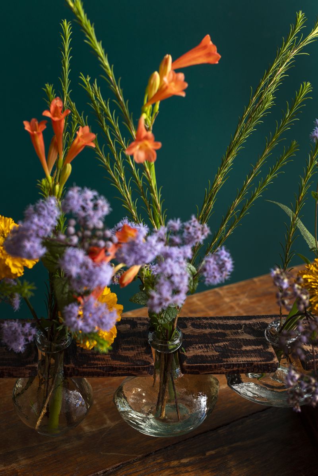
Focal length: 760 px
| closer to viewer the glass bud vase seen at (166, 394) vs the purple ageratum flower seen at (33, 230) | the purple ageratum flower |
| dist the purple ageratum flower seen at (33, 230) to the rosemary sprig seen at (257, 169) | 21.4 centimeters |
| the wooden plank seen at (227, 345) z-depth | 65.5 centimeters |
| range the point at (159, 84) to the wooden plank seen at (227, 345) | 24.4 centimeters |
